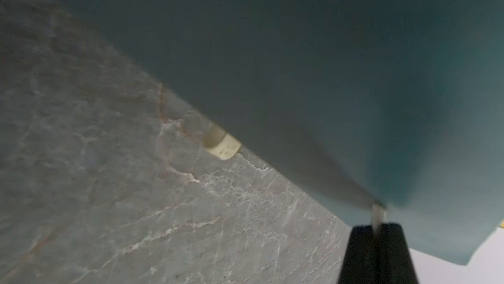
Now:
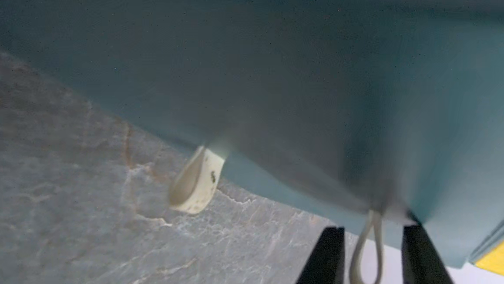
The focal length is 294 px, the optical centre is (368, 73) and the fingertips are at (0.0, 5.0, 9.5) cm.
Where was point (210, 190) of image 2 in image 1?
[235, 148]
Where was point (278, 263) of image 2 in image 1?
[294, 234]
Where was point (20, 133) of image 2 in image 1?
[73, 77]
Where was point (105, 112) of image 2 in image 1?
[141, 68]
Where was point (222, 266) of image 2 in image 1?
[243, 228]
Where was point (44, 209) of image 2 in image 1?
[92, 149]
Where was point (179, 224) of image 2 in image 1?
[205, 181]
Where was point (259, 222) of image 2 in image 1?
[276, 190]
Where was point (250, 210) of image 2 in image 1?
[268, 178]
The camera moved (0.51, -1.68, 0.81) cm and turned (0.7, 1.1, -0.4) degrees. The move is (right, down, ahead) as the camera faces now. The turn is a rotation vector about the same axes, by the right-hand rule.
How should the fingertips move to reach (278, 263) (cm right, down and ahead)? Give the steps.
Match in image 1: (294, 234)
Lens distortion: small
Corrected for the turn = (294, 234) rotated by (-0.7, -1.1, 0.4) degrees = (286, 239)
Parallax in y = 239 - 263 = -24 px
Pixels from centre = 239 - 73 = 166 px
Depth = (focal length · move down - pixels from centre · move ahead) / parallax = (294 · (-1.68) - 166 · 0.81) / (-24) = (-493.92 - 134.46) / (-24) = -628.38 / (-24) = 26.2 cm
Right of the camera ≈ -8.0 cm
Down from the camera ≈ 15.8 cm
Offset = (right, down, depth) - fingertips = (-8.0, 15.8, 26.2) - (0.0, 5.0, 9.5) = (-8.0, 10.8, 16.7) cm
Would the fingertips close on that exact spot? no
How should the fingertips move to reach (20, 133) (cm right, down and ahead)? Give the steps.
Match in image 1: (73, 77)
Lens distortion: small
Corrected for the turn = (73, 77) rotated by (-0.7, -1.1, 0.4) degrees = (61, 79)
Parallax in y = 79 - 133 = -54 px
Pixels from centre = 79 - 73 = 6 px
Depth = (focal length · move down - pixels from centre · move ahead) / parallax = (294 · (-1.68) - 6 · 0.81) / (-54) = (-493.92 - 4.86) / (-54) = -498.78 / (-54) = 9.2 cm
Right of the camera = (x - centre x) · depth / focal length = (20 - 368) · 9.2 / 294 = -10.9 cm
Down from the camera = (y - centre y) · depth / focal length = (133 - 73) · 9.2 / 294 = 1.9 cm
Offset = (right, down, depth) - fingertips = (-10.9, 1.9, 9.2) - (0.0, 5.0, 9.5) = (-10.9, -3.1, -0.3) cm
Would the fingertips close on that exact spot? no
